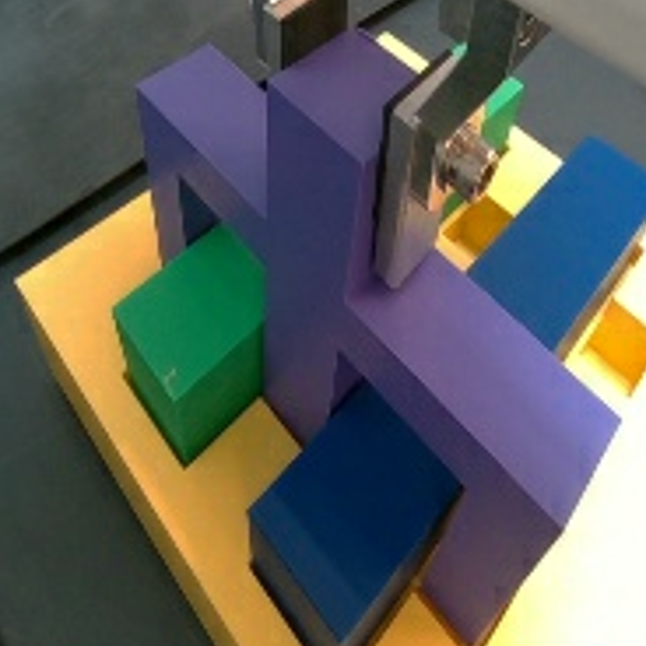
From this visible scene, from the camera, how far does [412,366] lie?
13.4cm

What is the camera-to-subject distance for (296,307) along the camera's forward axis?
0.525 feet

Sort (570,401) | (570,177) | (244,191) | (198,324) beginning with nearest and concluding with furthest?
(570,401)
(244,191)
(198,324)
(570,177)

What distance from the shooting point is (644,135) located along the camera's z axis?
0.387 m

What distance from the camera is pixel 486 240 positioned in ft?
0.897

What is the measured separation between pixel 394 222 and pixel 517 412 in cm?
4.5

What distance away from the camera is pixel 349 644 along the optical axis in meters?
0.140

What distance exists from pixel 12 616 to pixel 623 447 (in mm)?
234

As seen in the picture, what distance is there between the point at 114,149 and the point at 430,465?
249 mm

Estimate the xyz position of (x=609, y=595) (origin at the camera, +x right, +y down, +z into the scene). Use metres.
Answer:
(0.090, 0.064, 0.173)

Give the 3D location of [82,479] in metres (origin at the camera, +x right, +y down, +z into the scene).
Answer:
(-0.105, 0.051, 0.238)

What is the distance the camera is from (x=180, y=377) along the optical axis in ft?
0.564

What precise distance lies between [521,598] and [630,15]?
0.475 ft

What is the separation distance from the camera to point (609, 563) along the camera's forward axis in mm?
178

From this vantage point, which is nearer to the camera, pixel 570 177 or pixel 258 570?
pixel 258 570

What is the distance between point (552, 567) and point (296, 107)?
13.5 centimetres

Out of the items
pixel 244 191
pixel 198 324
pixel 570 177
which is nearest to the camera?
pixel 244 191

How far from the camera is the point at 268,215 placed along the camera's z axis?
0.491 ft

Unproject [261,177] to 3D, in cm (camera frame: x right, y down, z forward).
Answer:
(-1.8, -3.2, 16.2)

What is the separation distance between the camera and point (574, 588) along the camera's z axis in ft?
0.570

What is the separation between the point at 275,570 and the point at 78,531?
117mm

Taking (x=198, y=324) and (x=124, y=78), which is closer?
(x=198, y=324)
